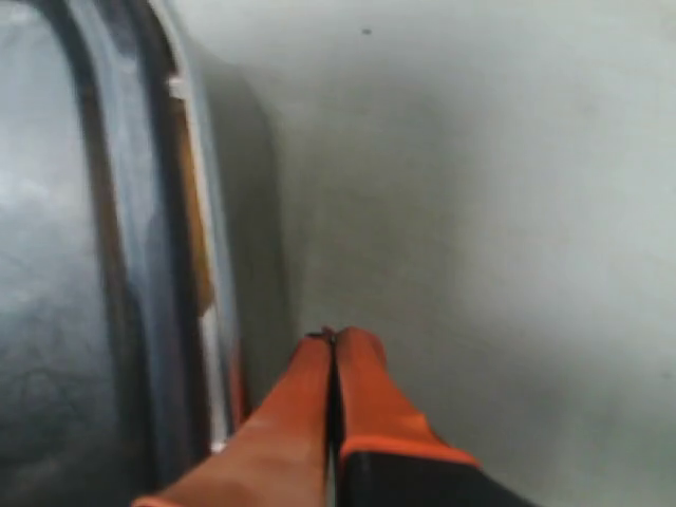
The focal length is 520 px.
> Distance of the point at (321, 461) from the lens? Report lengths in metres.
0.070
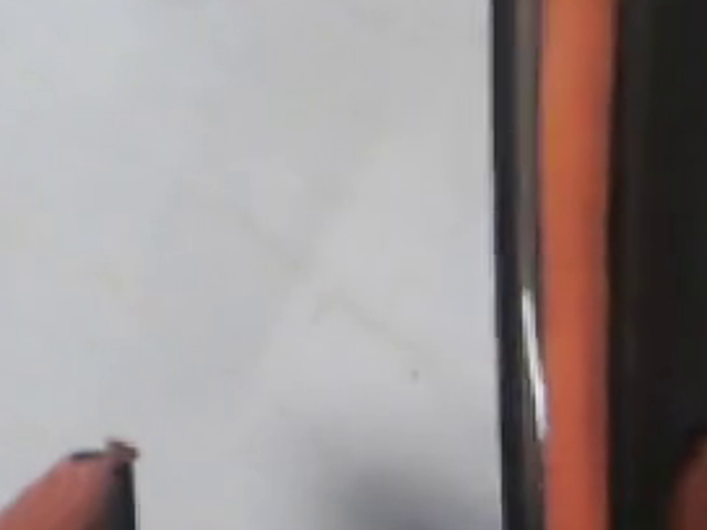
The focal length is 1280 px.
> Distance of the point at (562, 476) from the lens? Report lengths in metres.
0.114
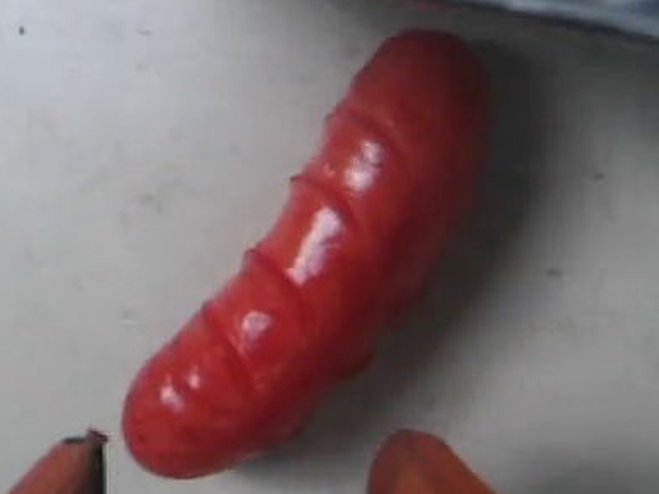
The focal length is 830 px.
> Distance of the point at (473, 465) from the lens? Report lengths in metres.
0.164
